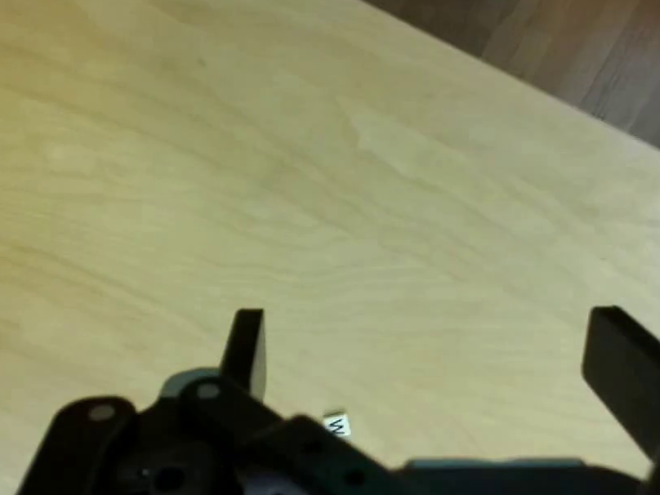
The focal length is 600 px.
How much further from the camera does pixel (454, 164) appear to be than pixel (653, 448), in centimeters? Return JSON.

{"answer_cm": 29.5}

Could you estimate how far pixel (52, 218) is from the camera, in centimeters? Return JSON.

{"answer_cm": 41.9}

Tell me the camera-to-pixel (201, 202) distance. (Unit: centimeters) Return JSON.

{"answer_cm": 42.2}

